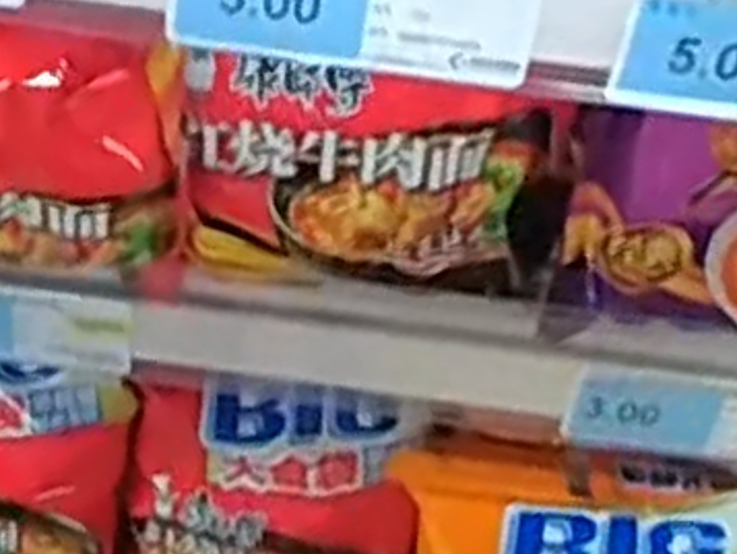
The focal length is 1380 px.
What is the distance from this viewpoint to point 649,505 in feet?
1.839

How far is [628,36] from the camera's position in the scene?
37.8cm

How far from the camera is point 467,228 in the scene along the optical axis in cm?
48.1

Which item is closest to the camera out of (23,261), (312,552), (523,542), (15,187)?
(15,187)

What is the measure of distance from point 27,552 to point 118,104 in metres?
0.289

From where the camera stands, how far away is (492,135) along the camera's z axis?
1.504 ft

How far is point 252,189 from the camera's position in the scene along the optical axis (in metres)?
0.466

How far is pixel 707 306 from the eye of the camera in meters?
0.502

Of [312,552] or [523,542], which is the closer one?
[523,542]

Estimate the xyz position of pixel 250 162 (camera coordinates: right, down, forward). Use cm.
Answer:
(-3.9, -3.8, 45.7)

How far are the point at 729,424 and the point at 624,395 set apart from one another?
40mm

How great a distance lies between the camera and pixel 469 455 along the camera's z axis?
574 mm

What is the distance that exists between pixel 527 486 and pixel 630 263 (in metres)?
0.115

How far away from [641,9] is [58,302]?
0.242m

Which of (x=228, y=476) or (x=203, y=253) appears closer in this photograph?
(x=203, y=253)

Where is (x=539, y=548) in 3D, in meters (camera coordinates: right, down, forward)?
(0.067, 0.108, 0.560)

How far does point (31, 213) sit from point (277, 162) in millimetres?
83

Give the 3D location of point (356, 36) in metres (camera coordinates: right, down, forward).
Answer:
(-0.004, -0.066, 0.381)

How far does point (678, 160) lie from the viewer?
463mm

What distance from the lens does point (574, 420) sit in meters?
0.536

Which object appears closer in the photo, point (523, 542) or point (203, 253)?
point (203, 253)

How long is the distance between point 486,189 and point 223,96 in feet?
0.311

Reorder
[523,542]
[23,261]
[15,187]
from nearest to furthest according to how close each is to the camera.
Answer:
[15,187] < [23,261] < [523,542]
